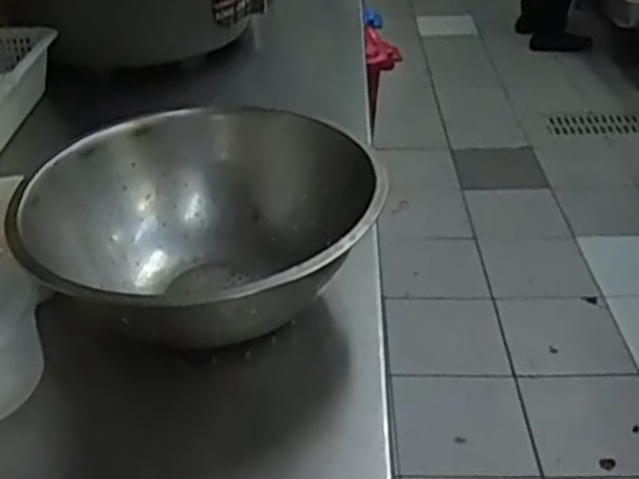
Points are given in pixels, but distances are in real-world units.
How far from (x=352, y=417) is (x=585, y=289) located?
1651 millimetres

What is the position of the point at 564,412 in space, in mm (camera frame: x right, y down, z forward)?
(572, 404, 1766)

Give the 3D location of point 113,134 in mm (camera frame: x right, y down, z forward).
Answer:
(-210, -107, 771)

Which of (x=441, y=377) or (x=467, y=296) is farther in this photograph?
(x=467, y=296)

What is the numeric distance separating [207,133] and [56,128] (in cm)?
50.2

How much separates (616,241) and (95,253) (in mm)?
1900

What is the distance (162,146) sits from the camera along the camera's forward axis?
79.5 centimetres

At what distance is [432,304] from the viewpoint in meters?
2.059

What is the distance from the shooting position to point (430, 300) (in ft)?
6.800

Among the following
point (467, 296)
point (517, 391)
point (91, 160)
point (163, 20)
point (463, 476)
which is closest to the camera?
point (91, 160)

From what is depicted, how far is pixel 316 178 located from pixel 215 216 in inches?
4.79

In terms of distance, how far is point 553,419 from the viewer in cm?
175.1

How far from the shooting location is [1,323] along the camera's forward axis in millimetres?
609

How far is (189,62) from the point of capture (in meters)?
1.289

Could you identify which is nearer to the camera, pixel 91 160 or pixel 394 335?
pixel 91 160

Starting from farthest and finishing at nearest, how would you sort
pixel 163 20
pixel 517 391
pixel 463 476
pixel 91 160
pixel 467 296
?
pixel 467 296 > pixel 517 391 > pixel 463 476 > pixel 163 20 > pixel 91 160

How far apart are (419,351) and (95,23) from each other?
108.2 centimetres

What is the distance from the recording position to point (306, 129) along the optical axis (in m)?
0.766

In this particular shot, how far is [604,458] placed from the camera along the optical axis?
5.442 feet

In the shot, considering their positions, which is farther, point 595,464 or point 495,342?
point 495,342

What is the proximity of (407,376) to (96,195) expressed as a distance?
121.6 centimetres

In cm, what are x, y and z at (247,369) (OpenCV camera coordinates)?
(-6.5, 11.7, 67.8)

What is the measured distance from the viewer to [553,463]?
1.661 m
